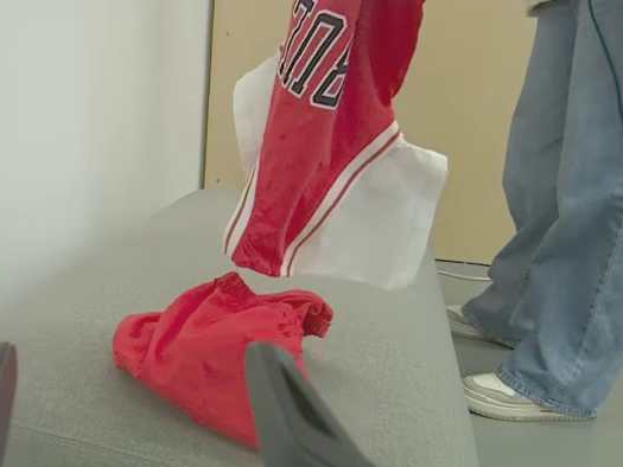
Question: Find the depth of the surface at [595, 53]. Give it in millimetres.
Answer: 1187 mm

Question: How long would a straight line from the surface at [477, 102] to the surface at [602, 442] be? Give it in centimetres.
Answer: 112.0 cm

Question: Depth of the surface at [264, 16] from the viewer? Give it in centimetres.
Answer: 198.8 cm

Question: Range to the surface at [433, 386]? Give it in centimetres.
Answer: 61.1 cm

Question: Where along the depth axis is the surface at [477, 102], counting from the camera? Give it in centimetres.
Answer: 202.0 cm

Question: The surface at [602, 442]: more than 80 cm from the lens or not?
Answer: Yes

